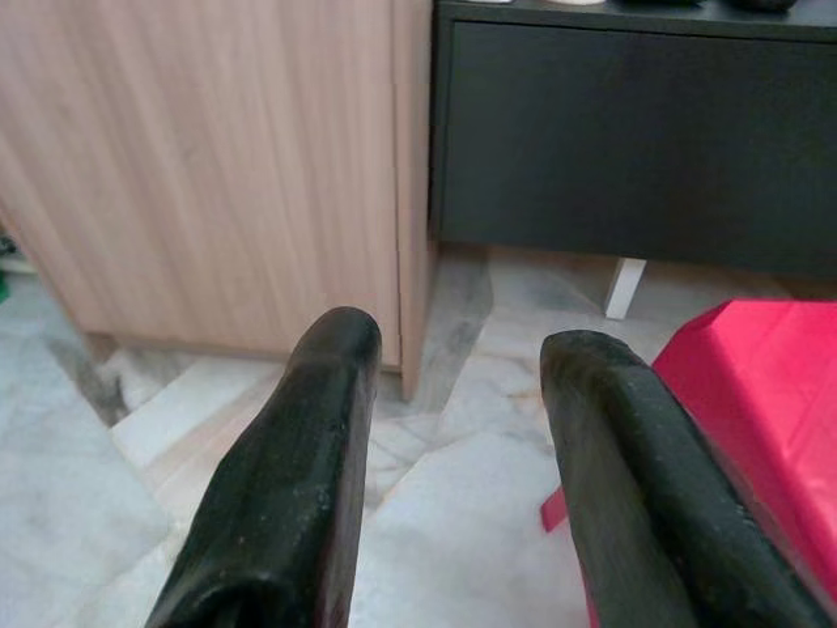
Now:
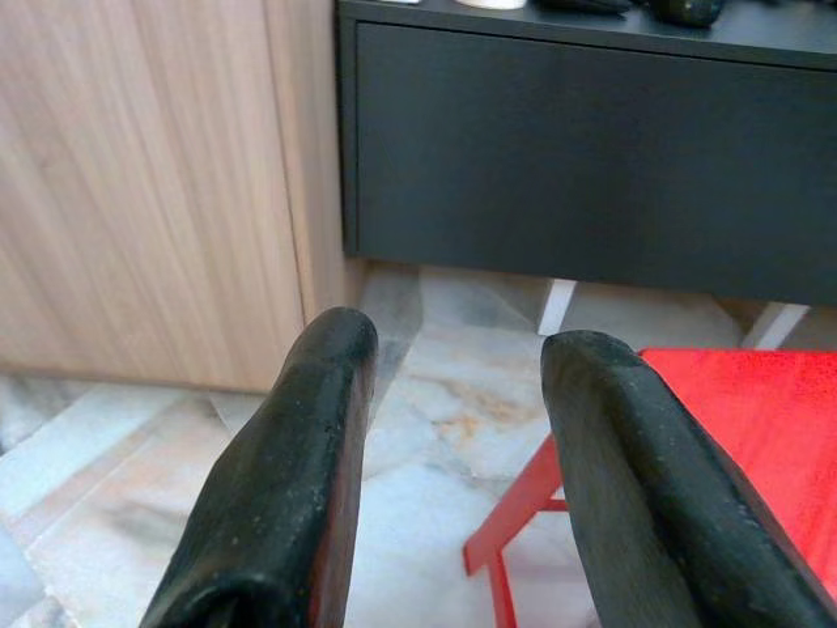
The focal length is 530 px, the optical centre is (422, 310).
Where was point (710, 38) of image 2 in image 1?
[786, 21]
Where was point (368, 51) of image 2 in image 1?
[460, 48]
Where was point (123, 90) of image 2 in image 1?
[261, 86]
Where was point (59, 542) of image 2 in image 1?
[182, 488]
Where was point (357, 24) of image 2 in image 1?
[453, 23]
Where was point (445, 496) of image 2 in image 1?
[522, 461]
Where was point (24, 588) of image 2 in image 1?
[157, 524]
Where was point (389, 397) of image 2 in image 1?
[465, 372]
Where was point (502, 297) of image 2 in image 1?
[569, 282]
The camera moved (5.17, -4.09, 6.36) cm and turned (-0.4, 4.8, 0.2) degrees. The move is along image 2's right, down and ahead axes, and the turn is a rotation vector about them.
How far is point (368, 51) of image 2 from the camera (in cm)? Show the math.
Same point in image 1: (460, 48)
Lens distortion: small
Corrected for the turn = (460, 48) rotated by (0.4, -4.8, -0.2) degrees = (415, 44)
Disparity in x = 415 − 368 = 47 px
Pixels from centre = 415 − 422 = -7 px
Depth = (focal length × move right − pixels from centre × move ahead) ÷ disparity = (530 × 5.17 − (-7) × 6.36) ÷ 47 = (2740.1 − (-44.52)) ÷ 47 = 2784.62 ÷ 47 = 59.2 cm
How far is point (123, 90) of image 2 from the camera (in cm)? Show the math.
Same point in image 1: (261, 86)
Lens distortion: small
Corrected for the turn = (261, 86) rotated by (0.4, -4.8, -0.2) degrees = (210, 76)
Disparity in x = 210 − 123 = 87 px
Pixels from centre = 210 − 422 = -212 px
Depth = (focal length × move right − pixels from centre × move ahead) ÷ disparity = (530 × 5.17 − (-212) × 6.36) ÷ 87 = (2740.1 − (-1348.32)) ÷ 87 = 4088.42 ÷ 87 = 47.0 cm
